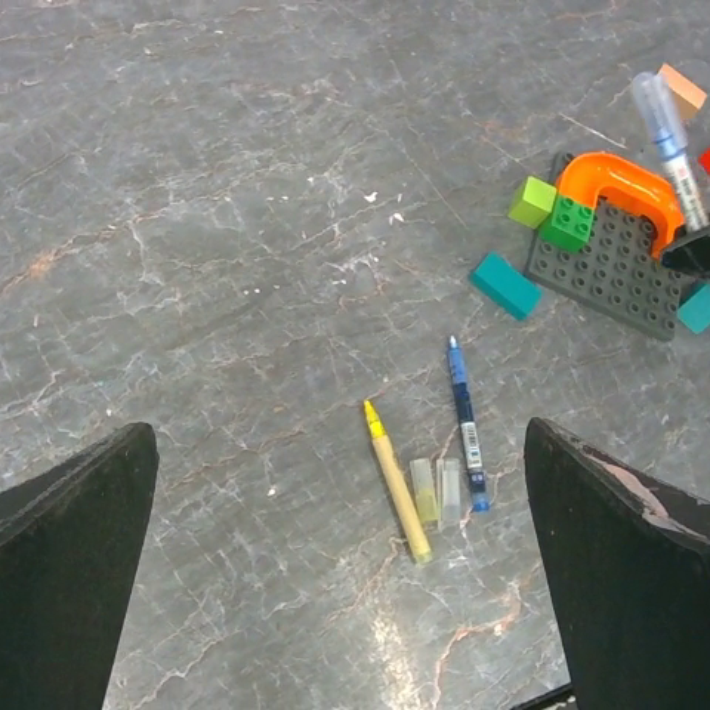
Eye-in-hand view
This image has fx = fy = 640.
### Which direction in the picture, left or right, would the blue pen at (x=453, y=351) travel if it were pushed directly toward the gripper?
Left

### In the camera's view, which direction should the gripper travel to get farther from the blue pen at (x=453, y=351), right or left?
Left

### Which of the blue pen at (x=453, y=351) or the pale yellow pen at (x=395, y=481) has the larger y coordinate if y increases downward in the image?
The pale yellow pen

